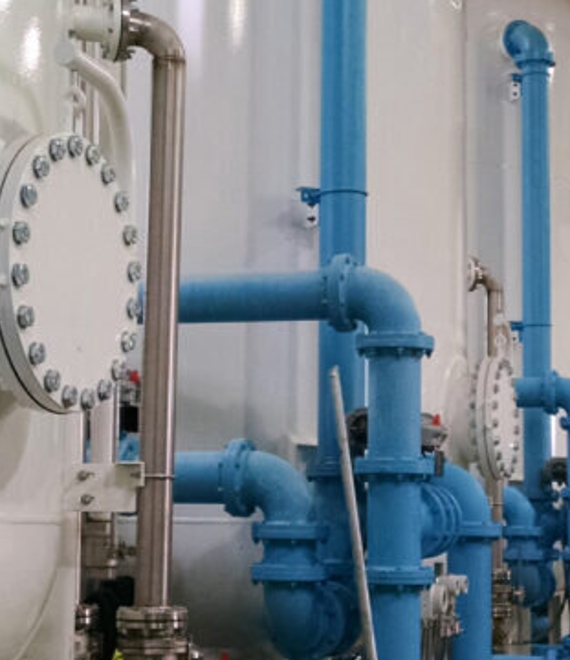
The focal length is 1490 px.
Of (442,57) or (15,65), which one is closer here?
(15,65)

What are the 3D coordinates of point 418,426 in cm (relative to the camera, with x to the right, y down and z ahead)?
(41, 29, 456)

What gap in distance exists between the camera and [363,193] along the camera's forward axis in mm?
4887

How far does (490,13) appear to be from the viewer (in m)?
8.61

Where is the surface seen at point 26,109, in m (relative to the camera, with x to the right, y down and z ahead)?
(-0.45, -0.38, 2.58)

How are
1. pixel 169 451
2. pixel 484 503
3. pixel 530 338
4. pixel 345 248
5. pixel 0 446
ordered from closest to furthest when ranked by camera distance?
pixel 0 446
pixel 169 451
pixel 345 248
pixel 484 503
pixel 530 338

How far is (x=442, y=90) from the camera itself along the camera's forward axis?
5.79 m

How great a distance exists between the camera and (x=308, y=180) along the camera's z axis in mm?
5156

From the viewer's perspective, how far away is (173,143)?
2.94m

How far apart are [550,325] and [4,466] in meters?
5.97

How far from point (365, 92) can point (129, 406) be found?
52.9 inches

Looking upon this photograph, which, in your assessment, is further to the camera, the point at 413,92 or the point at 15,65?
the point at 413,92

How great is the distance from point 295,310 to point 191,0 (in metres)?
1.26

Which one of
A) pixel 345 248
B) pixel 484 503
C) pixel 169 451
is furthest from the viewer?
pixel 484 503

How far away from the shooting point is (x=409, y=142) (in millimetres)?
5551

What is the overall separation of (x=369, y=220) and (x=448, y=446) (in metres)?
1.30

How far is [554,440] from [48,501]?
6549 millimetres

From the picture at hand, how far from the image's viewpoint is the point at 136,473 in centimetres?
289

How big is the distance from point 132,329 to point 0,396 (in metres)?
0.27

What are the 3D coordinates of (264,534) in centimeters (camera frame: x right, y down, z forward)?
(-6, 64, 468)

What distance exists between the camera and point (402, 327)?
4.50 m

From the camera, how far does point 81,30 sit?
2822 mm

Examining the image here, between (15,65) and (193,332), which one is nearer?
(15,65)
